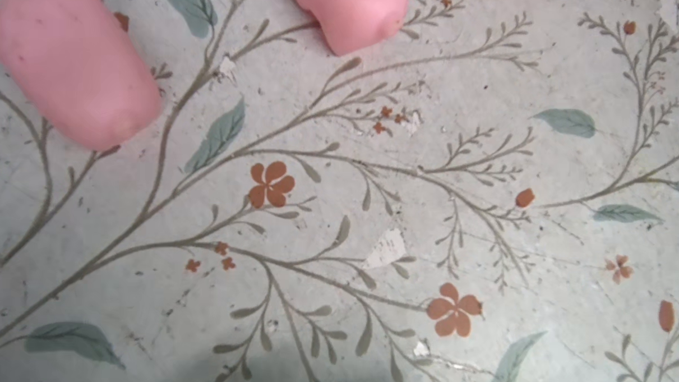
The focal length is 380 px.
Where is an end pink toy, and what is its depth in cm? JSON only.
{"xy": [51, 33], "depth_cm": 9.3}
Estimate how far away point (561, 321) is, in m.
0.137
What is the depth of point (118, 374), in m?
0.111
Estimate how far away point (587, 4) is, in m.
0.154
